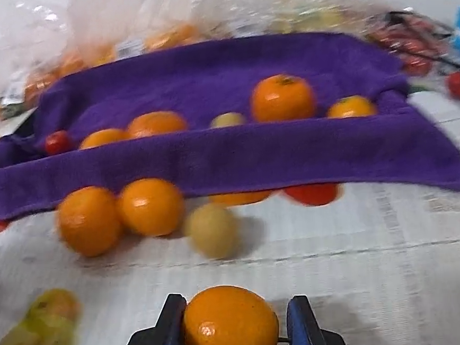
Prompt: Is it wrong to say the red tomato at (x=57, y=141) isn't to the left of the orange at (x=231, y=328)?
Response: yes

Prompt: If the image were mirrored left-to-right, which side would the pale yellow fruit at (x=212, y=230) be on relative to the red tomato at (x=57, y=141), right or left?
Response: left

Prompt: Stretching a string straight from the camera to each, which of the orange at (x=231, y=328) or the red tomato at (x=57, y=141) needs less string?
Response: the orange

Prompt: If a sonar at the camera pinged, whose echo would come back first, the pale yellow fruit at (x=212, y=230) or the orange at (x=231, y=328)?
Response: the orange

